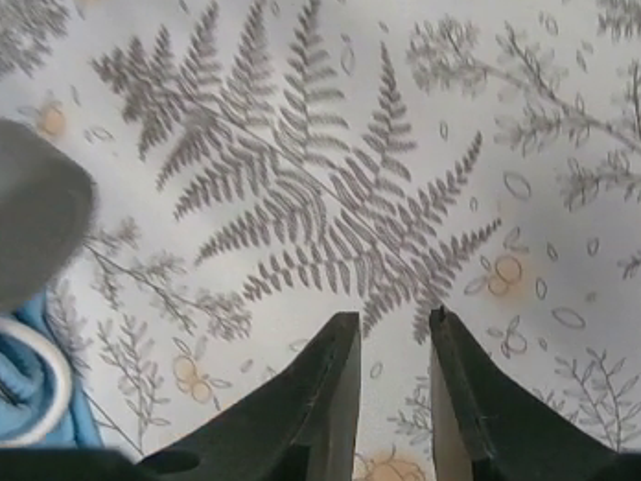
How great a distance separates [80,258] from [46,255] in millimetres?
152

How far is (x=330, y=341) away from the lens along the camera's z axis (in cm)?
12.3

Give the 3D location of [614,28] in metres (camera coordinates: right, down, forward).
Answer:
(0.089, -0.064, 0.211)

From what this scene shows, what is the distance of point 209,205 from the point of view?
264 millimetres

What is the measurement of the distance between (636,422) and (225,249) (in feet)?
0.494

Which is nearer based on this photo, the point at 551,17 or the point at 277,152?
the point at 551,17

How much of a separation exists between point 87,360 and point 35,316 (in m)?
0.025

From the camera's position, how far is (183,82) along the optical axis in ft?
0.863

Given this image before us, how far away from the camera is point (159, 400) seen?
0.919ft

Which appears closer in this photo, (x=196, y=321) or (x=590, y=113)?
(x=590, y=113)

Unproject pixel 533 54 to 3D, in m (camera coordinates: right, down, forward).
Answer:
(0.066, -0.058, 0.220)

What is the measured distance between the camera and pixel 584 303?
0.728 ft

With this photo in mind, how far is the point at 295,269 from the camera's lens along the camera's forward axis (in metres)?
0.255

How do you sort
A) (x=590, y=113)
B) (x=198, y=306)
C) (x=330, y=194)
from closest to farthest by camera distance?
(x=590, y=113), (x=330, y=194), (x=198, y=306)

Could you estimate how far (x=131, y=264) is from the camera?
0.912 feet

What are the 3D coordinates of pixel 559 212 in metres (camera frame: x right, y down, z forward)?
(0.075, -0.009, 0.222)

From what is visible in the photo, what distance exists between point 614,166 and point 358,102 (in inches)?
3.36

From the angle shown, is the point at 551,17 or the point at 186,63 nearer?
the point at 551,17

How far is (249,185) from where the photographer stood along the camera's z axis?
10.16 inches

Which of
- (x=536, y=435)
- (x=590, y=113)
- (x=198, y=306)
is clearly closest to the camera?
(x=536, y=435)

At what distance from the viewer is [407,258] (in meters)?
0.241

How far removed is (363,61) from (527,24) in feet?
0.178
